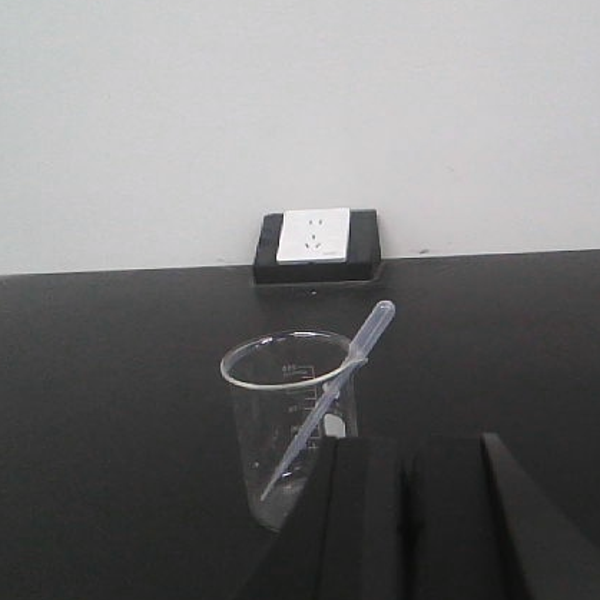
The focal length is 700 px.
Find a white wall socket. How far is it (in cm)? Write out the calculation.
Position in the image: (311, 236)
Opposite edges: (280, 238), (348, 234)
Apparent size = √((348 − 280)² + (238 − 234)²) = 68 px
True size ≈ 8.4 cm
Depth = focal length × true size / apparent size = 700 × 8.4 / 68 = 86.5 cm
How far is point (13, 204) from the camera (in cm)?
92.2
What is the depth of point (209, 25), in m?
0.83
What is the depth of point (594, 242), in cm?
88.6
